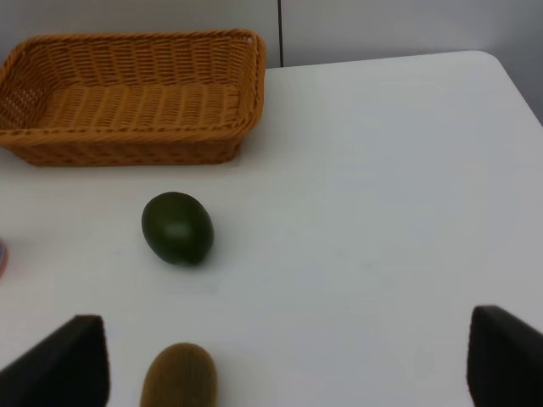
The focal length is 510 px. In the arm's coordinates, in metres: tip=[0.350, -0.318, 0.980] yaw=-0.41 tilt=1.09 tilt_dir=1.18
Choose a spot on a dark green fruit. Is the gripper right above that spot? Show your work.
Dark green fruit: pixel (176, 227)
Going straight down, the gripper lands: below the image
Gap right in the image ≈ -0.091 m
Gap up in the image ≈ 0.210 m
Image right, in the arm's axes = (cos(yaw), sin(yaw)) = (cos(-0.41), sin(-0.41)) = (0.917, -0.399)
Image up, in the arm's axes = (-sin(yaw), cos(yaw)) = (0.399, 0.917)
Move = gap right × image right + gap up × image up = -0.091 × (0.917, -0.399) + 0.210 × (0.399, 0.917) = (0.000, 0.229) m
Target = tip + move = (0.350, -0.318) + (0.000, 0.229) = (0.350, -0.089) m
Length of the move = √(0.000² + 0.229²) = 0.229 m
Lined up (within 0.02 m)? 0.229 ≥ 0.02, so no
